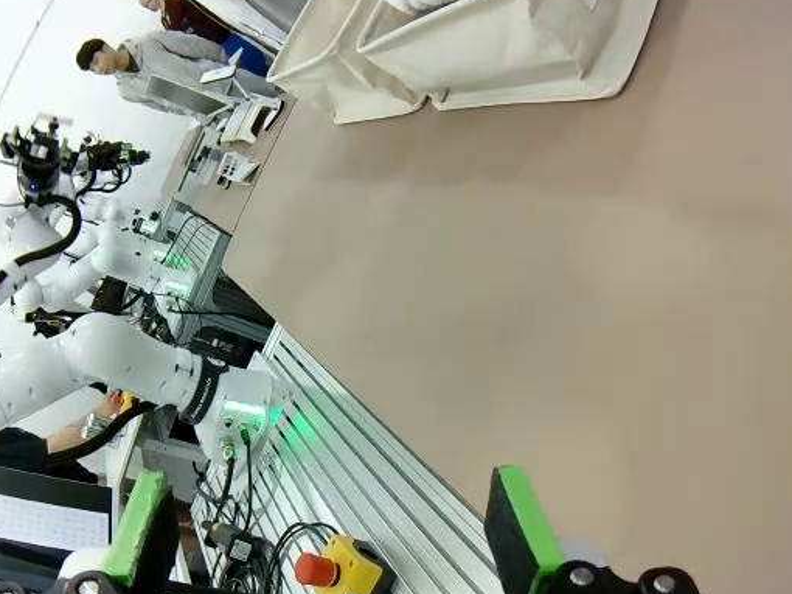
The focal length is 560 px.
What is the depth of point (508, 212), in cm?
44.5
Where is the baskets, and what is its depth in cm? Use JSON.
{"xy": [496, 38], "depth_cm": 38.0}
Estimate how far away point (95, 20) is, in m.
4.515
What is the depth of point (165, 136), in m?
4.939
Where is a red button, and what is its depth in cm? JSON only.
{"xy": [311, 569], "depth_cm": 60.0}
